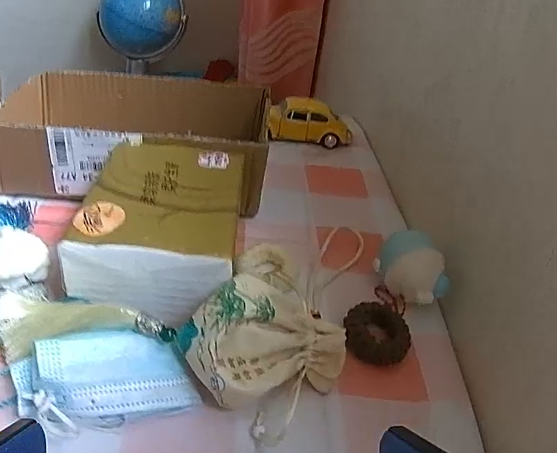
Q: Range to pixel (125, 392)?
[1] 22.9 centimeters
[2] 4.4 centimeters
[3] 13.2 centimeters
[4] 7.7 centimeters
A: [1]
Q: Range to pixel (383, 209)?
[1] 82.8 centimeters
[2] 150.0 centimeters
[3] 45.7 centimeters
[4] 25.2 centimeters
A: [3]
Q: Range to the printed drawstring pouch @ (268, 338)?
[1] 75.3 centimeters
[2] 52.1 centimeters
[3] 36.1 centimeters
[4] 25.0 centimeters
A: [4]
